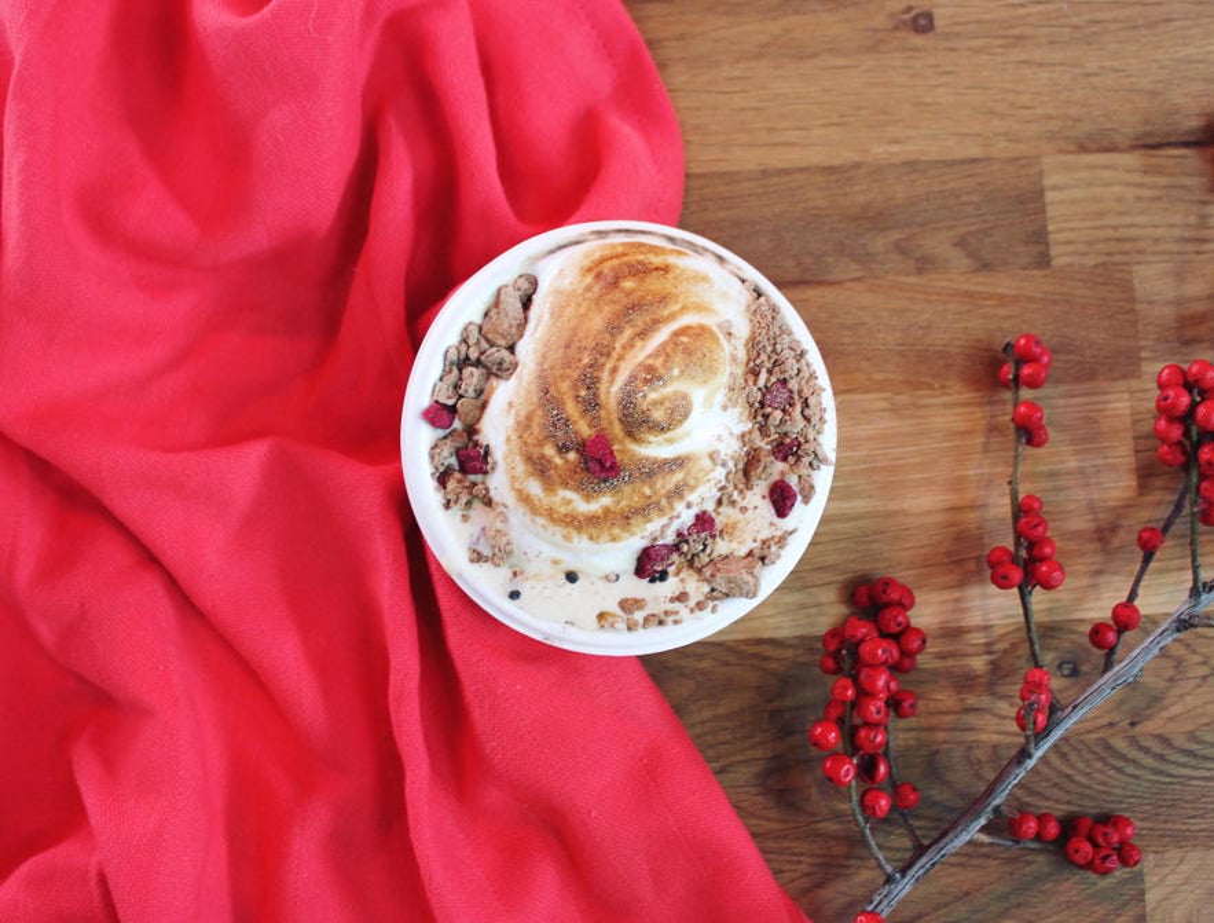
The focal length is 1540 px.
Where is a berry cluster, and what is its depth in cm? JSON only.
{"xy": [870, 692], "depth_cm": 38.6}
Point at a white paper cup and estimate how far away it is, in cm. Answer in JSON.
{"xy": [586, 589], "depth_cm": 36.0}
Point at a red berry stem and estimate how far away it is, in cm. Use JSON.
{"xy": [1015, 513], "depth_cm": 39.4}
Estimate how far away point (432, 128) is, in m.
0.399
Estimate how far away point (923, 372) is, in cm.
41.4
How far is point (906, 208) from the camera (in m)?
0.417
